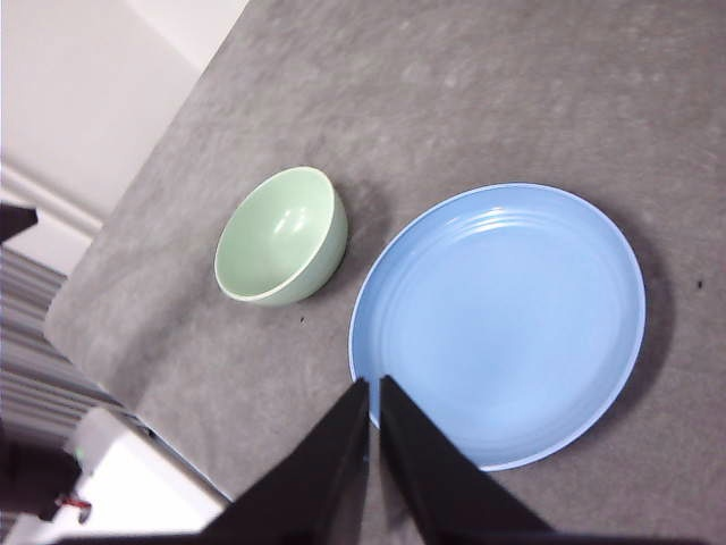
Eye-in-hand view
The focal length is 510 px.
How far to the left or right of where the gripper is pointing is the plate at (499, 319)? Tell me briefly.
8.6 cm to the right or so.
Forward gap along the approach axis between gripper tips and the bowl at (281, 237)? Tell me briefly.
40.0 cm ahead.
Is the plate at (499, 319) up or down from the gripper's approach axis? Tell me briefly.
It's down.
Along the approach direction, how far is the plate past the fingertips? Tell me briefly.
20.5 cm or so.
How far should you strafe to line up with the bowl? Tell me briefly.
Something like 9.3 cm to the left.
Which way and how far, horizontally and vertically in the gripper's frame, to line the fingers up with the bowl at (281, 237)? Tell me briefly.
Move 9.3 cm to the left and 8.7 cm down.
